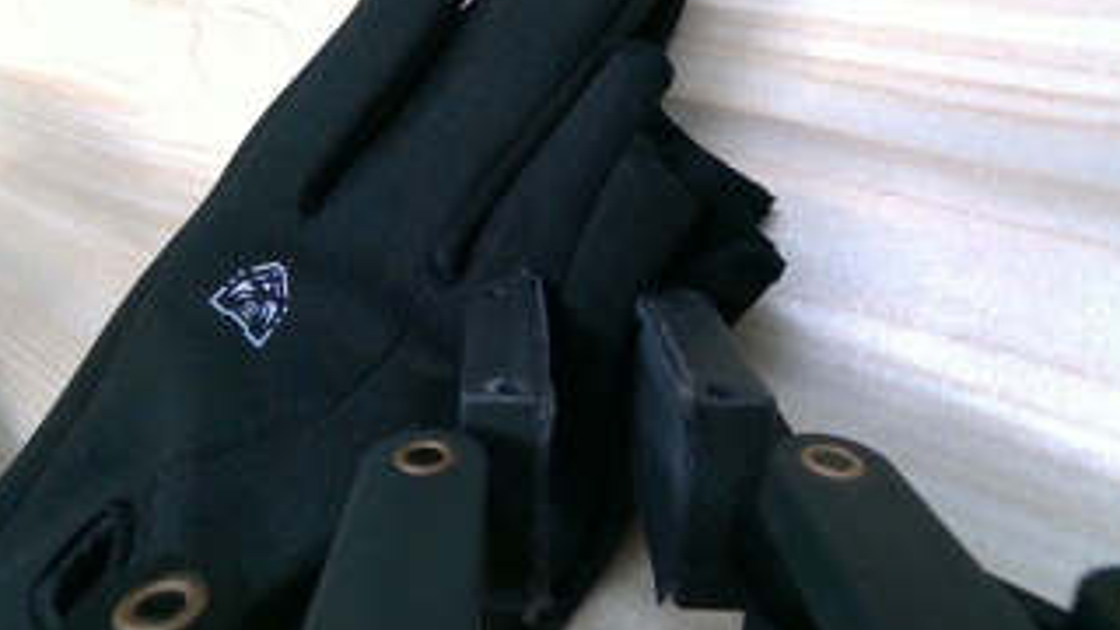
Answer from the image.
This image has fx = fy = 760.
**what is distance of the glove at (460, 159) to the camera**
From the viewpoint of this photo, the glove at (460, 159) is 11.7 centimetres away.

**How long would a straight line from the glove at (460, 159) to the small white emblem at (253, 299) be?**
As the crow flies, the glove at (460, 159) to the small white emblem at (253, 299) is 4.3 centimetres.

**Looking at the small white emblem at (253, 299), how wide is it?**
The real-world width of the small white emblem at (253, 299) is close to 1.1 centimetres.

**the depth at the small white emblem at (253, 299)?**
The distance between the lens and the small white emblem at (253, 299) is 12.7 centimetres.

